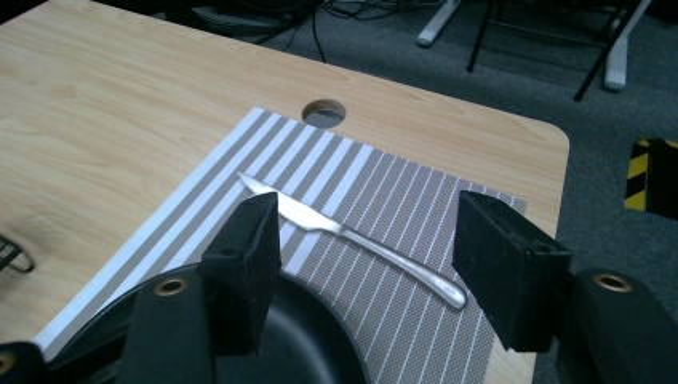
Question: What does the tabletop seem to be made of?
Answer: Light wood or wood-effect laminate

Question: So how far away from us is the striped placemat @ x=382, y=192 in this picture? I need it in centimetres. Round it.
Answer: 32

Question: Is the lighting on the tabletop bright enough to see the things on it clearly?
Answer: Yes

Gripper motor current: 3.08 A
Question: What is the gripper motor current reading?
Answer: 3.08 A

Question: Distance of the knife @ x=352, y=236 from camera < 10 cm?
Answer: no

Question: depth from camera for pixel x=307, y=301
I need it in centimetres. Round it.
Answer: 24

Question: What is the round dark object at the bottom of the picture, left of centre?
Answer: It is a black, round dish or pan with a smooth surface.

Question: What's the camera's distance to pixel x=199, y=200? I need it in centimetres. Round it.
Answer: 32

